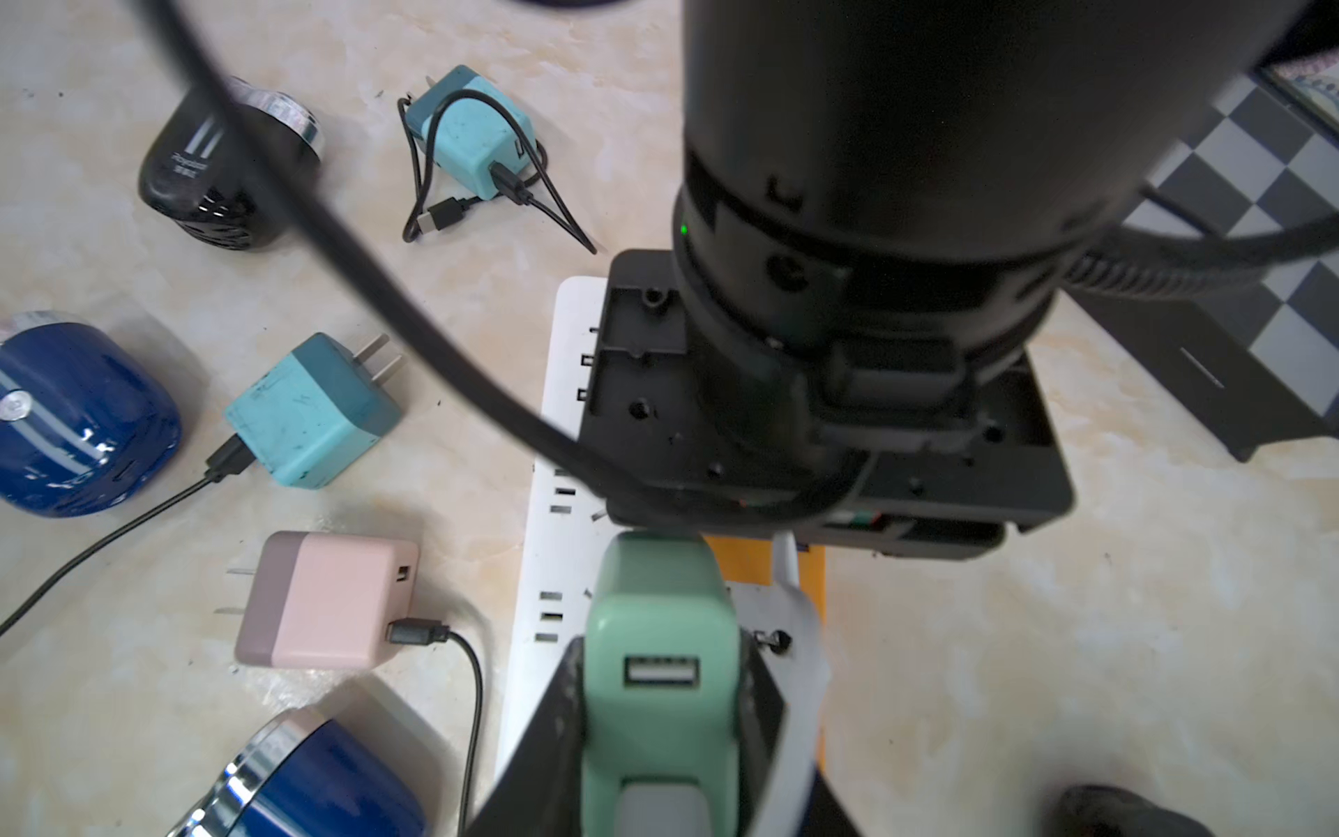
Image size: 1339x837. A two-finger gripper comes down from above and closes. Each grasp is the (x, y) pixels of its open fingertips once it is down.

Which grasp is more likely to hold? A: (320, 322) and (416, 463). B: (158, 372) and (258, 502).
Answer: A

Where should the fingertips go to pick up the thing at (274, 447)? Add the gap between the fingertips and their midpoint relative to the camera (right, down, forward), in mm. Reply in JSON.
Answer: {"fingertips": [[212, 518], [397, 372]], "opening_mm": 84, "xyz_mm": [-143, 15, 194]}

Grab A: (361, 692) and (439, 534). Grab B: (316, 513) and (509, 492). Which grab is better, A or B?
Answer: A

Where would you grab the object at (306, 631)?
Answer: [[285, 730], [430, 486]]

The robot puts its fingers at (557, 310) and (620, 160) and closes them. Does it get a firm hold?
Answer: No

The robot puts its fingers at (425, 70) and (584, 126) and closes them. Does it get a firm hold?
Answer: No

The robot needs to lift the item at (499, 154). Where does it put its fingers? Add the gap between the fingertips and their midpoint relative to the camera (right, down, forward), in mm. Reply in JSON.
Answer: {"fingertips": [[395, 119], [561, 176]], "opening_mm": 90, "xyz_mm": [-90, -121, 239]}

